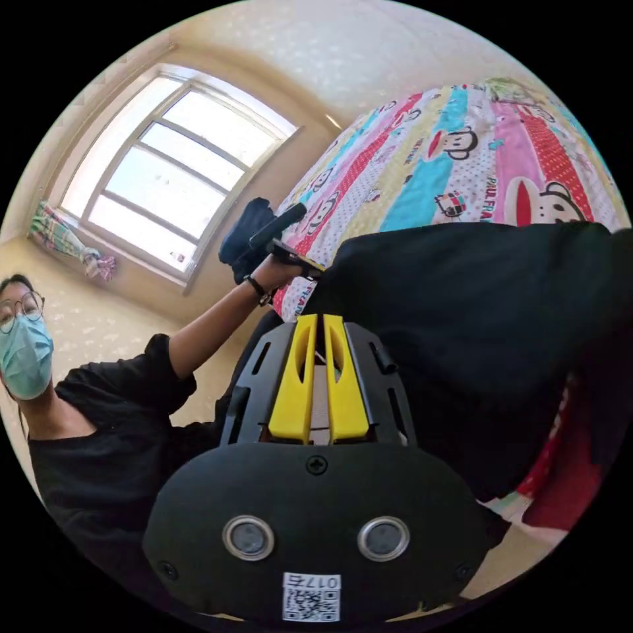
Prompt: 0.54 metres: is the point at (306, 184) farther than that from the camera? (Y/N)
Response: Y

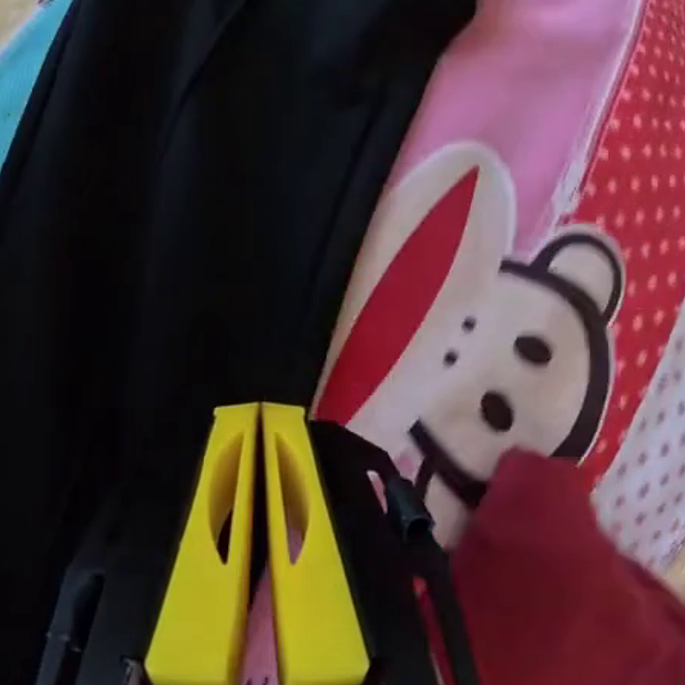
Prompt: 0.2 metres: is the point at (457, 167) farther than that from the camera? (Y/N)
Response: Y

